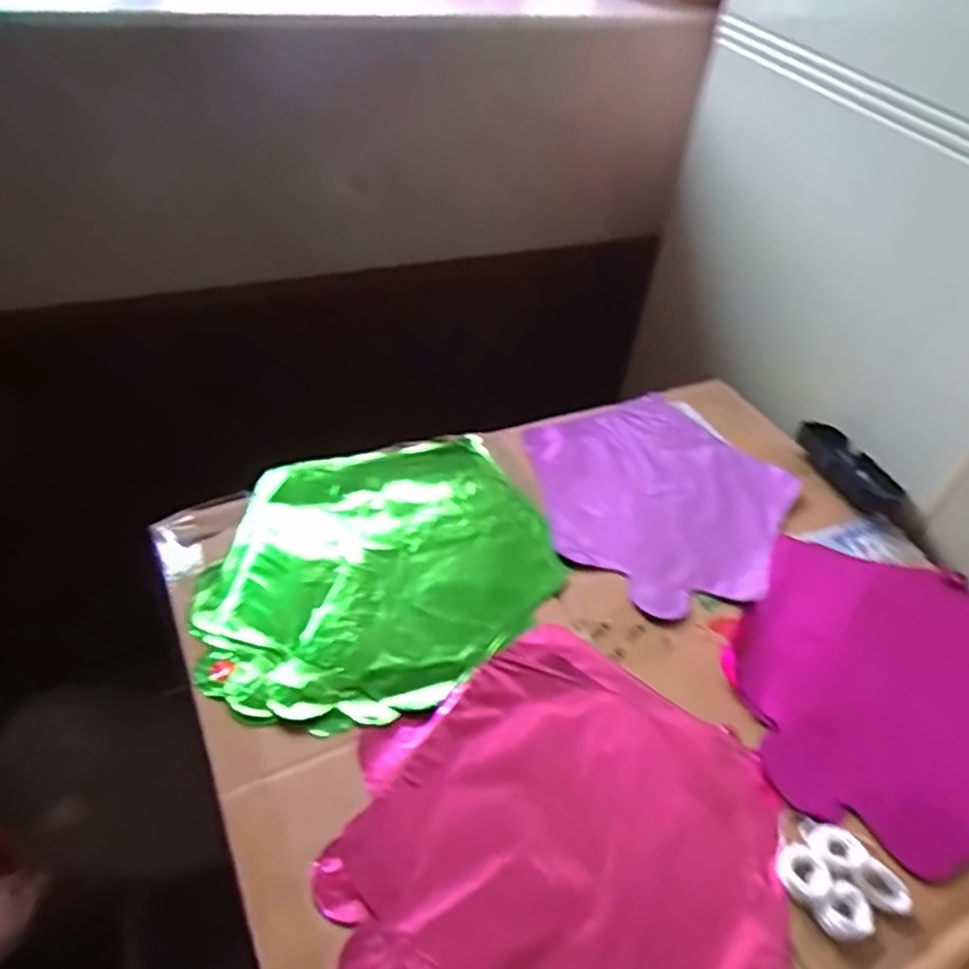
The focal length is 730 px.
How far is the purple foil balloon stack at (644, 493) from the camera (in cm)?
62.8
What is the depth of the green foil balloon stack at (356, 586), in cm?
54.3
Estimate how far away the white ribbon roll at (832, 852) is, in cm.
42.1
